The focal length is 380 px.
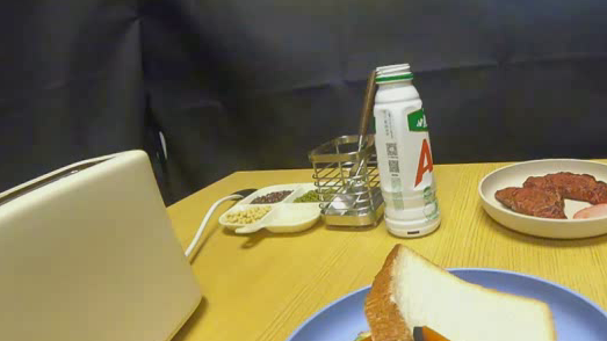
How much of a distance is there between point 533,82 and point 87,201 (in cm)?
71.5

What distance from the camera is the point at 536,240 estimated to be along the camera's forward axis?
0.337 metres

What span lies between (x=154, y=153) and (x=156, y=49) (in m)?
0.321

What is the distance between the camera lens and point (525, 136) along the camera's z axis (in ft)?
2.088

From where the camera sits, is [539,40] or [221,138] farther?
[221,138]

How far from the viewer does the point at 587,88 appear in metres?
0.553

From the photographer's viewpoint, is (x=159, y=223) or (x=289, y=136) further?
(x=289, y=136)

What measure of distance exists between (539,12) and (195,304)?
29.89 inches

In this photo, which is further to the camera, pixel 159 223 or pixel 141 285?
pixel 159 223

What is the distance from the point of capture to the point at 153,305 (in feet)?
0.873

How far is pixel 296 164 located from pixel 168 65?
1.521ft

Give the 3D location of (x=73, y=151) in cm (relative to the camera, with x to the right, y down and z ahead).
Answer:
(-57.0, -5.9, 80.6)

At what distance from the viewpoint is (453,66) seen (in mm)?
665

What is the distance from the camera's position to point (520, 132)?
2.098ft

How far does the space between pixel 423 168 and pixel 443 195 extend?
6.63 inches

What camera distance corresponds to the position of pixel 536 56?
0.587m

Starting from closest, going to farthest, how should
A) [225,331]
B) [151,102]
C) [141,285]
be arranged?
1. [141,285]
2. [225,331]
3. [151,102]

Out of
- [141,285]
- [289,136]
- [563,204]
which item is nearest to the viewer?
[141,285]

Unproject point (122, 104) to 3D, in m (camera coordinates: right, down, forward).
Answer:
(-0.491, -0.198, 0.921)

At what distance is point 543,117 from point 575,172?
0.217 m

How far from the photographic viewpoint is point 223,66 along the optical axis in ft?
2.823

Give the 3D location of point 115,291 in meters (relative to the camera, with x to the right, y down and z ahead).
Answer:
(-0.139, 0.093, 0.235)

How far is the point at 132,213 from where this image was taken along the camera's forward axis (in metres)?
0.267
